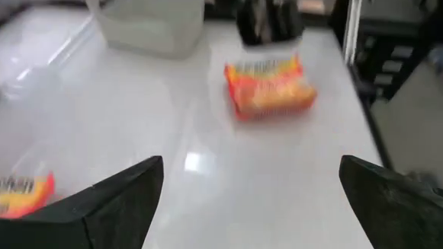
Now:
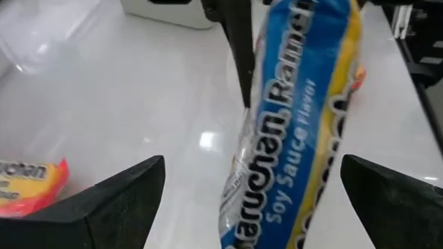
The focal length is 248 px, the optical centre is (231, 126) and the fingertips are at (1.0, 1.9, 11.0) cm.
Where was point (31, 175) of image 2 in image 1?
[20, 190]
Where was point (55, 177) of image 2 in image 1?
[42, 191]
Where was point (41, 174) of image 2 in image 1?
[29, 189]
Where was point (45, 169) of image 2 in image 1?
[32, 184]
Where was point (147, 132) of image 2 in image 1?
[132, 150]
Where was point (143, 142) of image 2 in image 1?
[128, 158]
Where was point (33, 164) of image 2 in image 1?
[22, 180]
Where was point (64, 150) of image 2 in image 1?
[50, 167]
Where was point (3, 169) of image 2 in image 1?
out of view
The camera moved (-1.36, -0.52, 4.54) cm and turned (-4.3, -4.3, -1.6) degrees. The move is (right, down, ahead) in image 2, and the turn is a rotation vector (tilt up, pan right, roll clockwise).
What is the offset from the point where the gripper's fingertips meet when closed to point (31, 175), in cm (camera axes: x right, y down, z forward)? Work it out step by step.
Match in image 1: (20, 190)
Lens distortion: small
With the camera's turn undone = (20, 190) rotated by (4.3, 4.3, 1.6) degrees = (52, 162)
Disparity in x = 52 − 31 = 21 px
Pixels from centre = 52 − 231 = -179 px
Depth = (focal length × move right − pixels from centre × move ahead) ÷ disparity = (248 × (-1.36) − (-179) × 4.54) ÷ 21 = (-337.28 − (-812.66)) ÷ 21 = 475.38 ÷ 21 = 22.6 cm
Right of the camera ≈ -18.5 cm
Down from the camera ≈ 4.6 cm
From the fingertips = (right, down, depth) − fingertips = (-18.5, 4.6, 22.6) − (1.0, 1.9, 11.0) = (-19.5, 2.7, 11.6) cm
Between the fingers? no
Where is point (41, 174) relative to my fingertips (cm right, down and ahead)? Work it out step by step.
Match in image 1: (29, 189)
Lens distortion: small
With the camera's turn undone = (29, 189) rotated by (4.3, 4.3, 1.6) degrees = (60, 162)
Disparity in x = 60 − 41 = 19 px
Pixels from centre = 60 − 231 = -171 px
Depth = (focal length × move right − pixels from centre × move ahead) ÷ disparity = (248 × (-1.36) − (-171) × 4.54) ÷ 19 = (-337.28 − (-776.34)) ÷ 19 = 439.06 ÷ 19 = 23.1 cm
Right of the camera ≈ -18.0 cm
Down from the camera ≈ 4.6 cm
From the fingertips = (right, down, depth) − fingertips = (-18.0, 4.6, 23.1) − (1.0, 1.9, 11.0) = (-19.0, 2.7, 12.1) cm
Between the fingers? no
